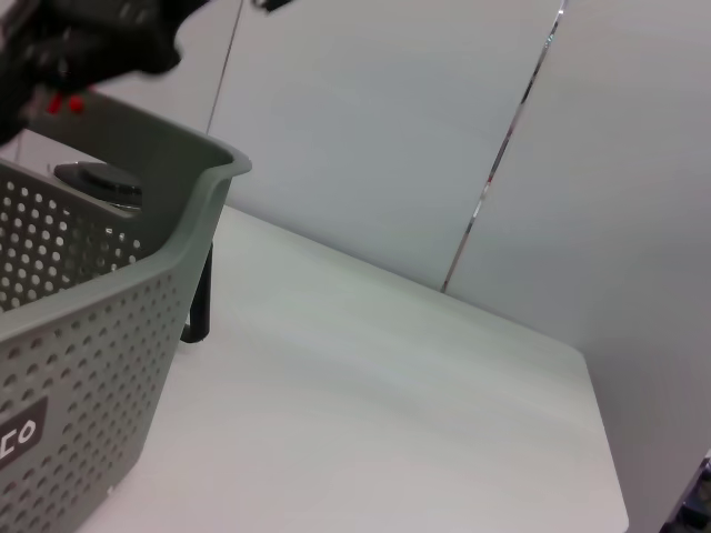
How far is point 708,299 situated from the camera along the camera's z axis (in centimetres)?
83.3

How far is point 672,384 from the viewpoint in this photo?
0.872 metres

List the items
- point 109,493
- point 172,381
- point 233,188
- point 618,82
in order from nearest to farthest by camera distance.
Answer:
point 109,493 < point 172,381 < point 618,82 < point 233,188

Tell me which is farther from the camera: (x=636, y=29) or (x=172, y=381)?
(x=636, y=29)

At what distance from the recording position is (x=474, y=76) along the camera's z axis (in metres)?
0.816

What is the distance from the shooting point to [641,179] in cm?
81.0

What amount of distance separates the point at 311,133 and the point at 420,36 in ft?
0.591

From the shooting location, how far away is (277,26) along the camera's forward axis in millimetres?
850

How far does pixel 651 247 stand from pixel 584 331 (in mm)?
133

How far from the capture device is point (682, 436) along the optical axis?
2.914ft

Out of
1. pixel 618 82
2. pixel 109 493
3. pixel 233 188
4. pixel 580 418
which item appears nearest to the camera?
pixel 109 493

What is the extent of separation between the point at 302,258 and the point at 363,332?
180 mm

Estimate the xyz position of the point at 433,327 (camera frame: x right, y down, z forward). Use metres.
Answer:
(0.098, 0.064, 0.769)

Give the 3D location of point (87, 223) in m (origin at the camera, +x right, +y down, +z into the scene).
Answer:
(-0.153, -0.028, 0.401)

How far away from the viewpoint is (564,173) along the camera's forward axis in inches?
32.52

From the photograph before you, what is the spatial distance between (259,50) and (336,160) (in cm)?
16.8

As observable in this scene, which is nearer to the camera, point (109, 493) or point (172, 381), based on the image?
point (109, 493)

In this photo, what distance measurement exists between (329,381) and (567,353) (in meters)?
0.399

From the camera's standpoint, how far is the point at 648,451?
903 millimetres

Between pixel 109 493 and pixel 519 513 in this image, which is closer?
pixel 109 493

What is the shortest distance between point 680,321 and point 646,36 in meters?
0.345

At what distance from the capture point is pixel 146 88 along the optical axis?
0.907 meters

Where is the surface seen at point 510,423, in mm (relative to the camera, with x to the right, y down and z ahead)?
(148, 139, 616)
